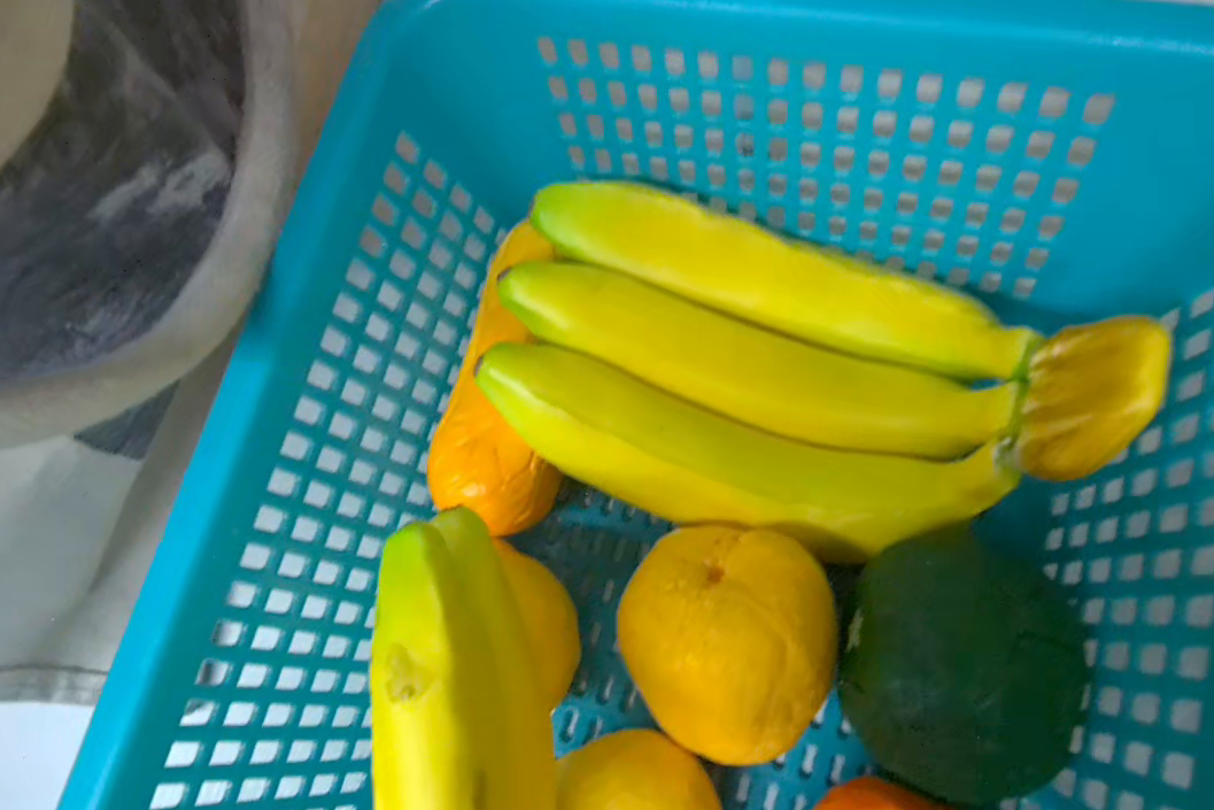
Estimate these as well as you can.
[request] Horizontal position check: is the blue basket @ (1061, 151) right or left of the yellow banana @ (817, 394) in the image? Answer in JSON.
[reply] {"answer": "right"}
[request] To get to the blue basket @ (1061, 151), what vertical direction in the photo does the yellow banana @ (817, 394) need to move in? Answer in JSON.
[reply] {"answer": "up"}
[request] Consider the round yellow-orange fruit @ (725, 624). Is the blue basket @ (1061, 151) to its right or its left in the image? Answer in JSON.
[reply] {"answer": "right"}
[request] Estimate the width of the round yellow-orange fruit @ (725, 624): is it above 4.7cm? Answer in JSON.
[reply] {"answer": true}
